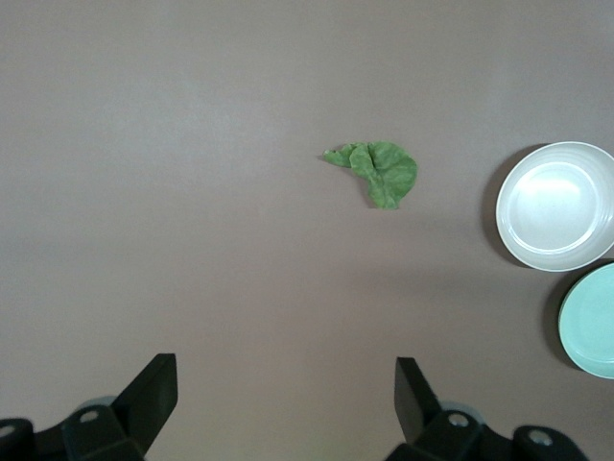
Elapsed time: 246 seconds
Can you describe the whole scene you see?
I'm looking at a plain, greyish surface with a crinkled green leaf lying on it. A white round dish and a pale turquoise one sit at the right edge, partly cut off. Two black gripper fingers reach in from the bottom.

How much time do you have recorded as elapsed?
The elapsed time is 246 seconds.

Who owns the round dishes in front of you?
I can't tell from the photo who owns them.

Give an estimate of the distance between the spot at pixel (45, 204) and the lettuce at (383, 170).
The vector from the spot at pixel (45, 204) to the lettuce at (383, 170) has a length of 552 millimetres.

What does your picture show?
It shows a green leaf and two round dishes on a plain greyish surface, with dark gripper fingers at the bottom edge.

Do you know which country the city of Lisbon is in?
Lisbon is in Portugal.

